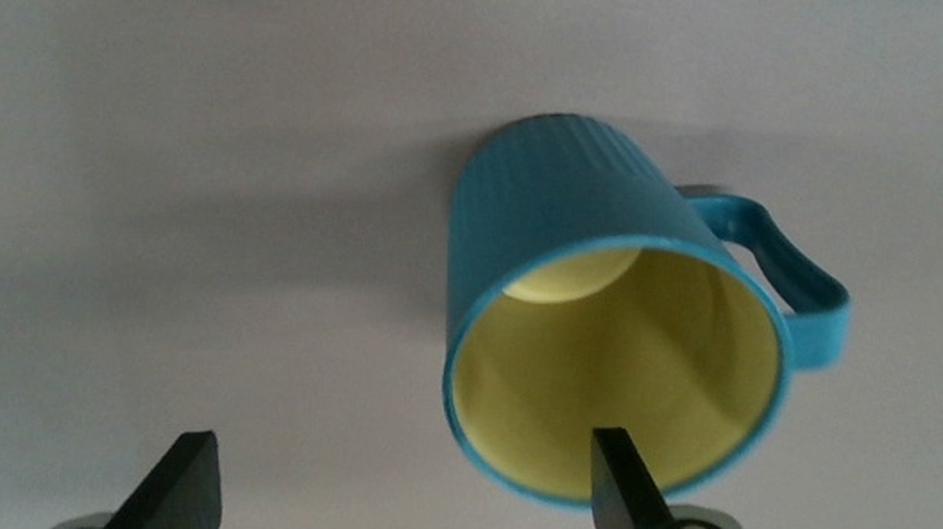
the cup at (x=591, y=301) depth: 25.2 cm
the cup at (x=591, y=301) left/right from fingers: 6.2 cm to the right
Fingers up or down in cam image for the cup at (x=591, y=301): up
